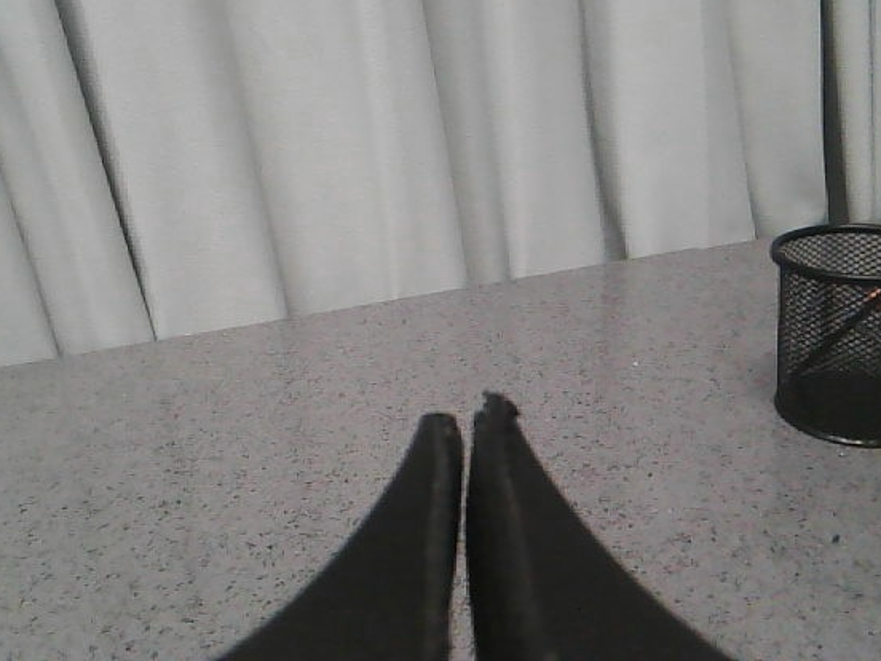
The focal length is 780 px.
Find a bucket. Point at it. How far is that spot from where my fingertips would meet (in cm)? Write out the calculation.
Where the fingertips would meet: at (464, 469), depth ≈ 11.6 cm
Bucket: at (859, 340), depth ≈ 39.8 cm
Ahead = object depth - fingertip depth = 39.8 - 11.6 = 28.2 cm
Right of the fingertips ≈ 19.7 cm
Down from the fingertips ≈ 1.4 cm
Total distance = sqrt(ahead^2 + right^2 + down^2) = sqrt(28.2^2 + 19.7^2 + 1.4^2) = 34.4 cm
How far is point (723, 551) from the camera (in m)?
0.354
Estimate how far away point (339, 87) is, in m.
0.626
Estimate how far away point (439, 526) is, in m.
0.082
